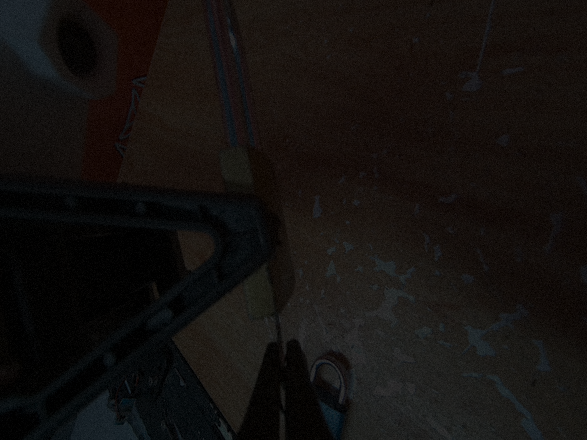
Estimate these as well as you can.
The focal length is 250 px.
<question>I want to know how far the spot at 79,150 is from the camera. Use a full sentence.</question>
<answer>Measured from the camera, the spot at 79,150 is 4.4 in away.</answer>
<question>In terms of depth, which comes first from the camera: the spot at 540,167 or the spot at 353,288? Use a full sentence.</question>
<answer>The spot at 540,167 and the spot at 353,288 differ in depth, and the closer of them is the spot at 540,167.</answer>
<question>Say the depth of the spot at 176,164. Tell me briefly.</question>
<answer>The spot at 176,164 sits 15.1 in from the camera.</answer>
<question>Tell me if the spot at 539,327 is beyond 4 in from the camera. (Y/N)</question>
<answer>Y</answer>
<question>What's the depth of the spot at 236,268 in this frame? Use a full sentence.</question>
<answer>The estimated depth of the spot at 236,268 from the camera is 2.5 in.</answer>
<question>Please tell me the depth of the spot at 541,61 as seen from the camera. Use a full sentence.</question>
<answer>The picture puts the spot at 541,61 at a depth of 6.1 in.</answer>
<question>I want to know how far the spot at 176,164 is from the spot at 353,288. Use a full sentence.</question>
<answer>The distance of the spot at 176,164 from the spot at 353,288 is about 12.8 in.</answer>
